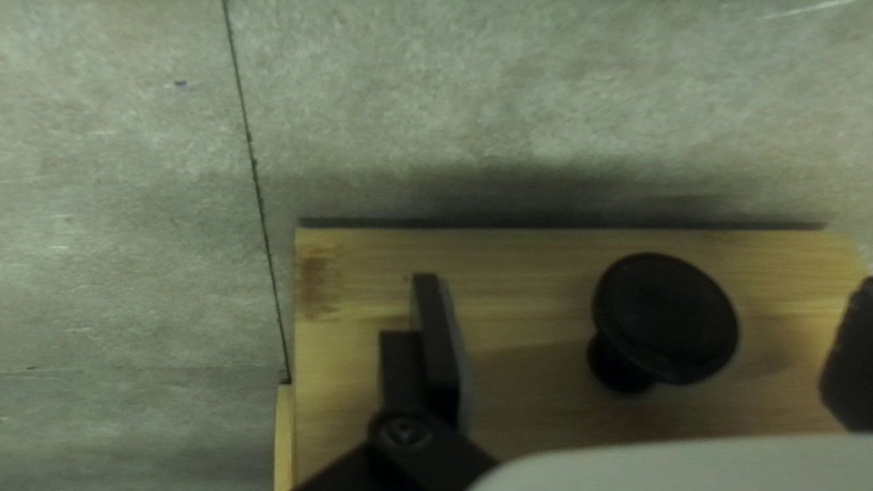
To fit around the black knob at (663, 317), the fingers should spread 32 mm.
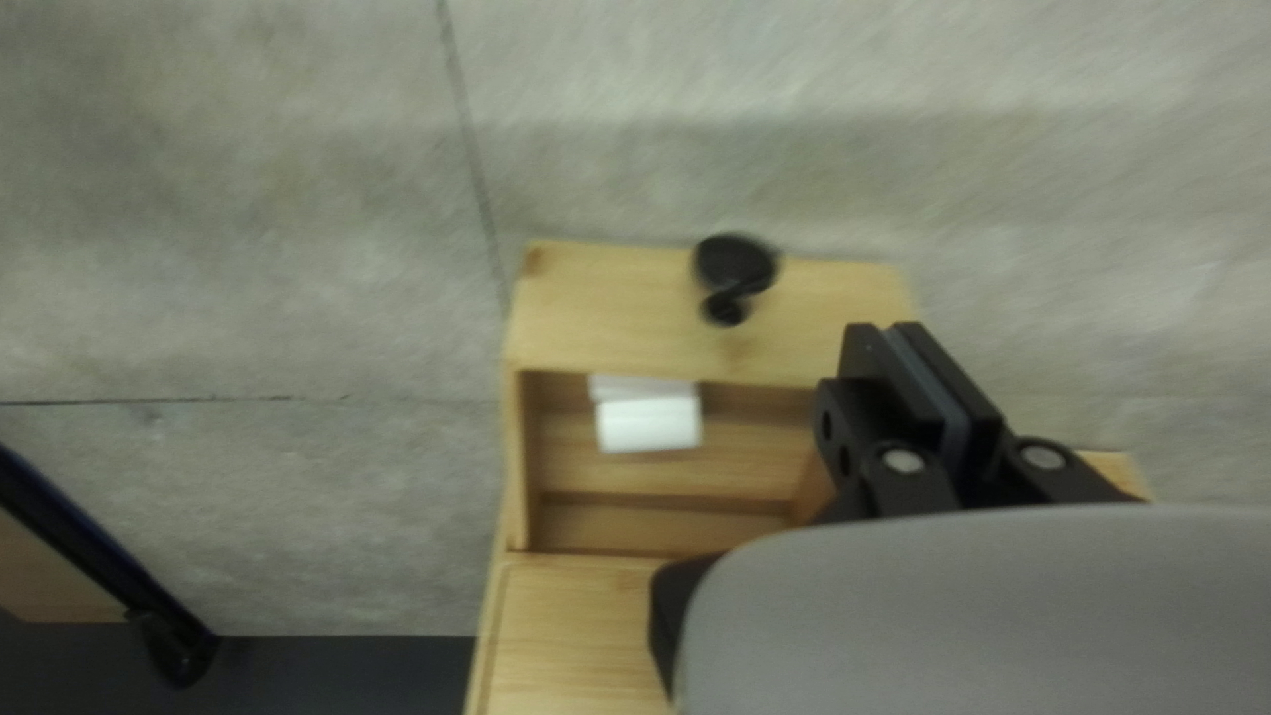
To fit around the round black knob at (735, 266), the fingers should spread 27 mm.
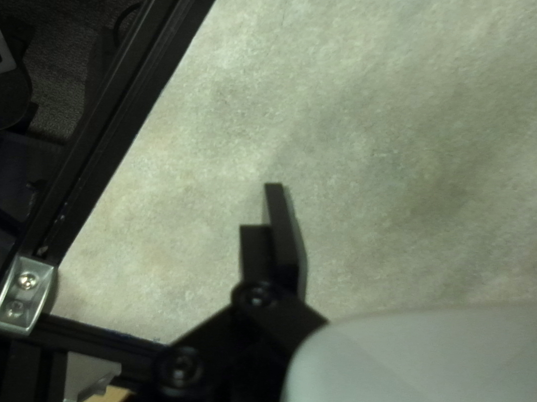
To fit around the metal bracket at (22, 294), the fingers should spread 21 mm.
